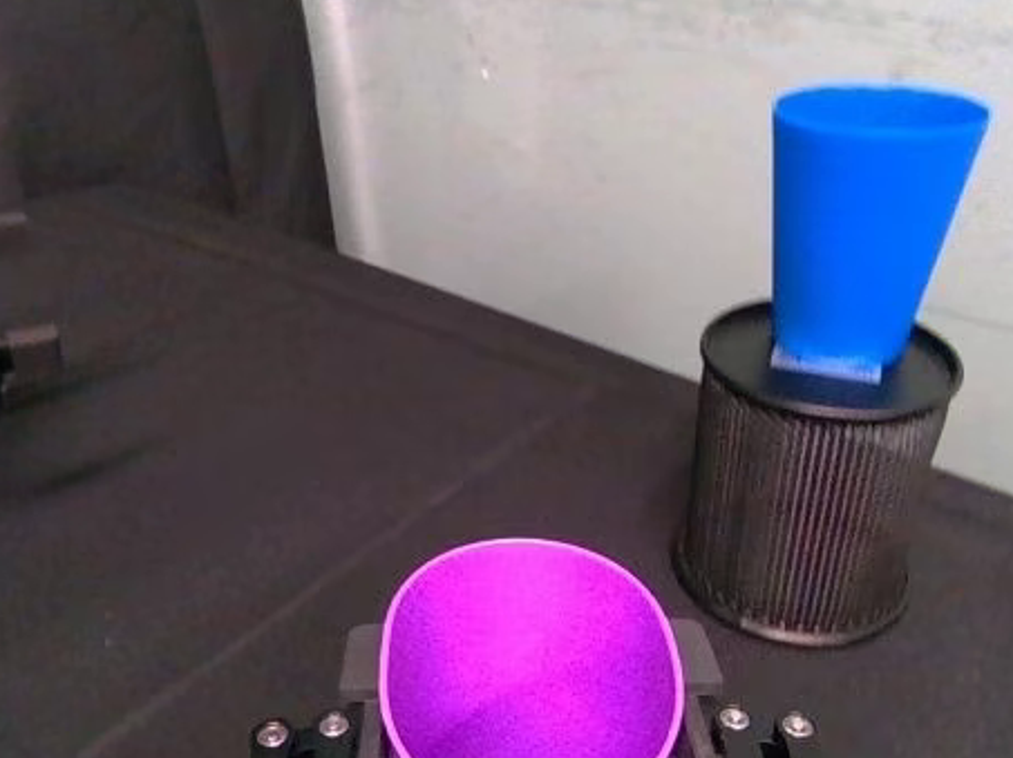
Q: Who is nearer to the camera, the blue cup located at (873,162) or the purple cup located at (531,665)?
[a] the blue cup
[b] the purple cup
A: [b]
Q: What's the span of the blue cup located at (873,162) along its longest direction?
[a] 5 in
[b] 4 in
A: [b]
